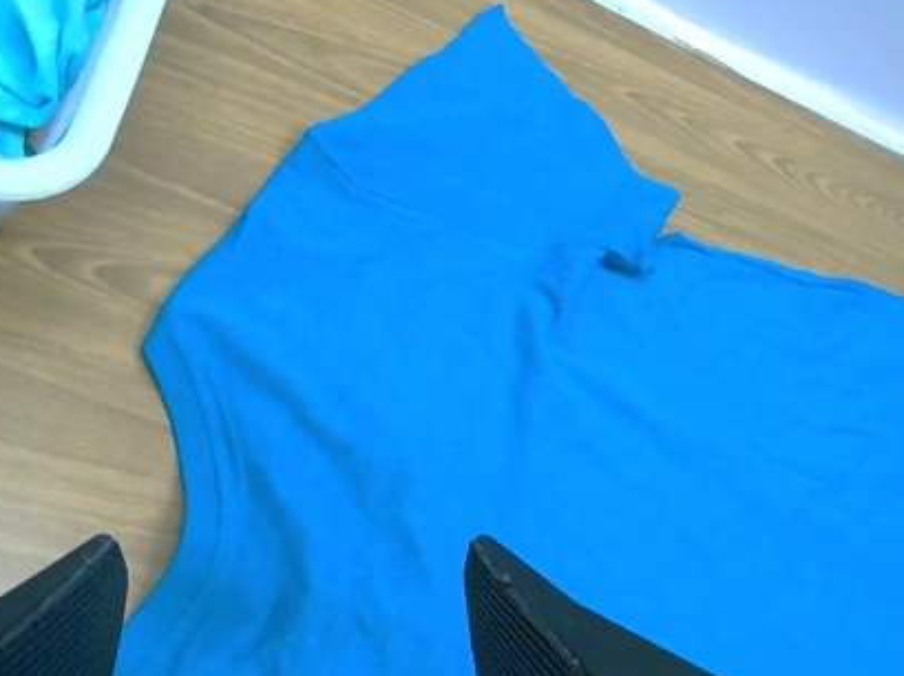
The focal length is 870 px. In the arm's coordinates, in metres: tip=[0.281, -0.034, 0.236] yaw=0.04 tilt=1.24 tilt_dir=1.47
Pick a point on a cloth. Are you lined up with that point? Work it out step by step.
Cloth: at (449, 336)
Spot straight below the gripper: (100, 667)
Gap right in the picture: about 0.163 m
Gap up in the picture: about 0.173 m
Picture right, in the arm's axes = (cos(yaw), sin(yaw)) = (cos(0.04), sin(0.04)) = (0.999, 0.040)
Picture up, in the arm's axes = (-sin(yaw), cos(yaw)) = (-0.040, 0.999)
Move = gap right * picture right + gap up * picture up = 0.163 * (0.999, 0.040) + 0.173 * (-0.040, 0.999) = (0.156, 0.179) m
New position = tip + move = (0.281, -0.034) + (0.156, 0.179) = (0.437, 0.145) m
Length of the move = sqrt(0.156^2 + 0.179^2) = 0.237 m
Lined up (within 0.02 m)? 0.237 >= 0.02, so no
